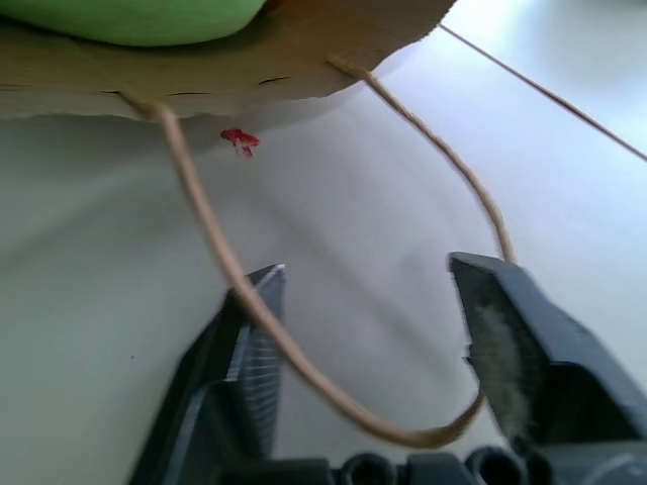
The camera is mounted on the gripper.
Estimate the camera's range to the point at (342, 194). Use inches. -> 5.2 in.
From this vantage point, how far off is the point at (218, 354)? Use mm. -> 67 mm.
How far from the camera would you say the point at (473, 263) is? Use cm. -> 9.1 cm.
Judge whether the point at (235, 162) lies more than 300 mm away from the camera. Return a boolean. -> False
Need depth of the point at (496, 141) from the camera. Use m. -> 0.164 m.
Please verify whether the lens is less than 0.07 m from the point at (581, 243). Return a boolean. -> False
